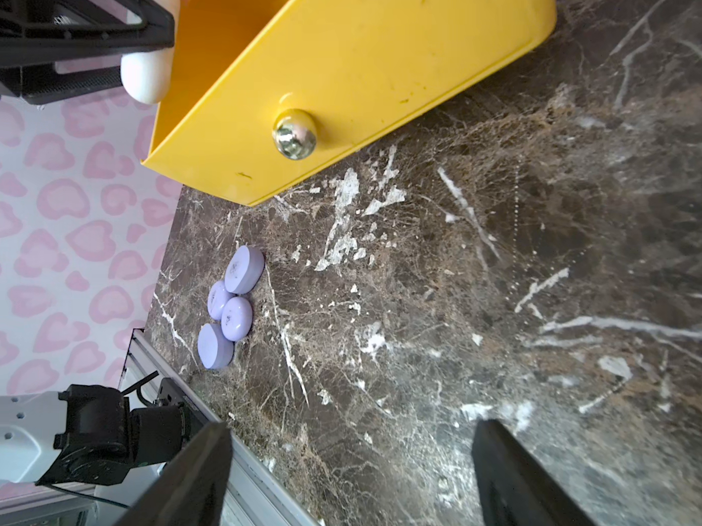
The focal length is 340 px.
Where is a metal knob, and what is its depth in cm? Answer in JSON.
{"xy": [295, 128], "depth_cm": 16.6}
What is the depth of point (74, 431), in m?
0.339
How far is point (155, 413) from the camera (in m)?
0.426
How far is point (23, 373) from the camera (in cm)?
58.2
